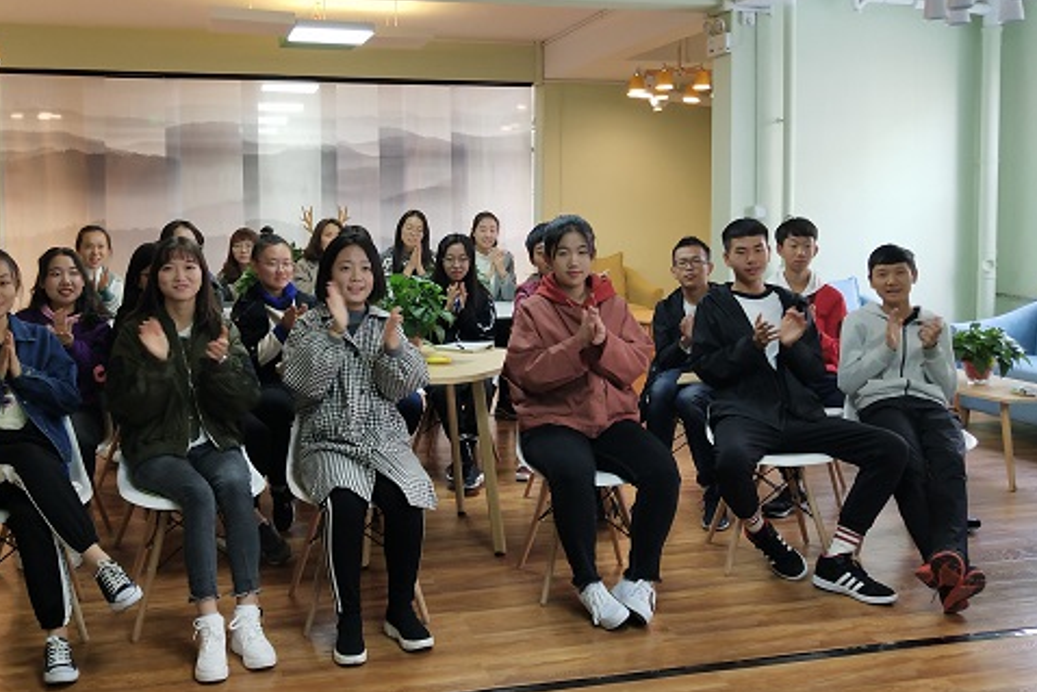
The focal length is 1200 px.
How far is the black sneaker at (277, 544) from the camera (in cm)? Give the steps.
Edge pixels: (267, 521), (273, 566)
Real size across the view ≈ 17.9 cm
Apparent size = √((273 − 267)² + (566 − 521)²) = 45 px
Depth = focal length × real size ÷ apparent size = 1200 × 17.9 ÷ 45 = 477.3 cm
